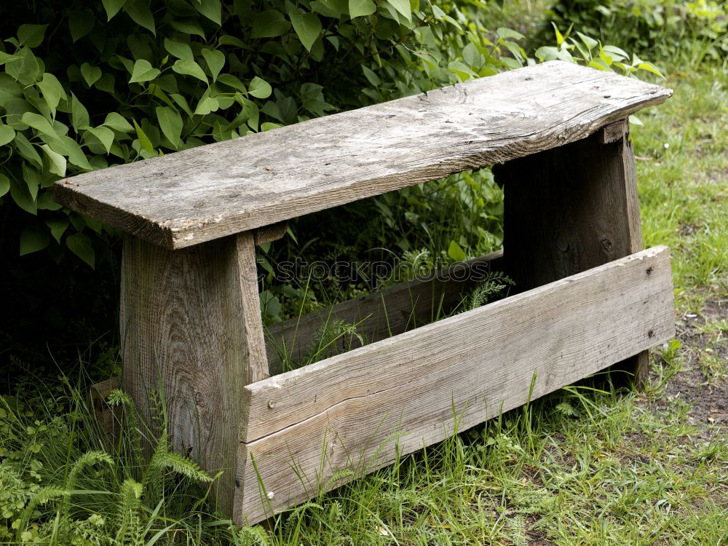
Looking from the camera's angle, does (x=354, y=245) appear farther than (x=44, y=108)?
Yes

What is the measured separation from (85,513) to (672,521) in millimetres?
1649

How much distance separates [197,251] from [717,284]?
260 cm

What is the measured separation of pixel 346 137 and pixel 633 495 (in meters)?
1.38

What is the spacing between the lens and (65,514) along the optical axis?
6.58 ft

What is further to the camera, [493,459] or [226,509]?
[493,459]

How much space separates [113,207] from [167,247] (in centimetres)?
16

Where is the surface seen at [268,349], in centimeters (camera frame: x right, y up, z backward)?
(-33, -26, -279)

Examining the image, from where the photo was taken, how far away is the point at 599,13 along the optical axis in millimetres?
6160

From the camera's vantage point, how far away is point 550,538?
7.62ft

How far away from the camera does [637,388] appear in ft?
9.88

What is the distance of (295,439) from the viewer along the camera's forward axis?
2082 millimetres

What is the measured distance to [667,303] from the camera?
2.93 meters

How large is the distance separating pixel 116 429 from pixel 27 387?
0.59 m

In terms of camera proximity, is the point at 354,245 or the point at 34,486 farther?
the point at 354,245

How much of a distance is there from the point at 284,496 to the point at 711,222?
9.61ft

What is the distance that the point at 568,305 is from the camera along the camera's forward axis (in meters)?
2.61

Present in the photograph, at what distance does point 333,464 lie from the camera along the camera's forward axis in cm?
219

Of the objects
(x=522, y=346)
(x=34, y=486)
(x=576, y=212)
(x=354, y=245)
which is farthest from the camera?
(x=354, y=245)

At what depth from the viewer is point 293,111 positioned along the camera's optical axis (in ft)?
9.63

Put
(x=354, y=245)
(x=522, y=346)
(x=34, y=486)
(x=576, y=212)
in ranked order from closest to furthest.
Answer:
(x=34, y=486) → (x=522, y=346) → (x=576, y=212) → (x=354, y=245)

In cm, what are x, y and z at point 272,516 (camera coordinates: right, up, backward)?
(-24, -63, -211)

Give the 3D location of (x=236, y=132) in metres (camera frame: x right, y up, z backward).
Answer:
(-0.45, 0.50, -2.87)
